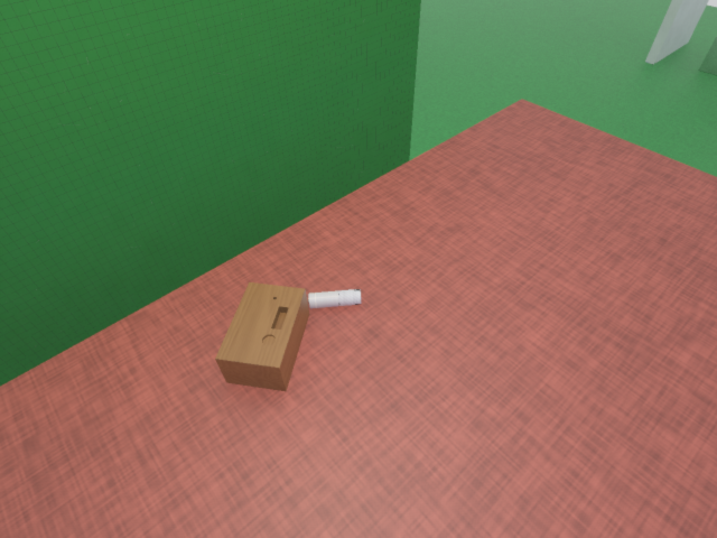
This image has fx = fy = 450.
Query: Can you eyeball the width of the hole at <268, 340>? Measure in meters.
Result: 0.016
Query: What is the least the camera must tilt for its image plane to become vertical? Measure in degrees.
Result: 47
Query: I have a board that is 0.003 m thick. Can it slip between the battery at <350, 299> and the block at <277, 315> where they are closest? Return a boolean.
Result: true
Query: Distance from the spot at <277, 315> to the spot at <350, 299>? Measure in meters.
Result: 0.106
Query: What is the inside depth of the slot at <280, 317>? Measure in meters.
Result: 0.012
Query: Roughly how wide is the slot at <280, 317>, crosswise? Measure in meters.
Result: 0.012
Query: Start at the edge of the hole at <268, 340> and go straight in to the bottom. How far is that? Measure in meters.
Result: 0.003
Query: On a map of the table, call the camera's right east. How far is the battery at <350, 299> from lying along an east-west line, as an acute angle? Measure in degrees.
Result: 5
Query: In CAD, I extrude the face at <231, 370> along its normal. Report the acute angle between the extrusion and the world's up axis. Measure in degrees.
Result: 90
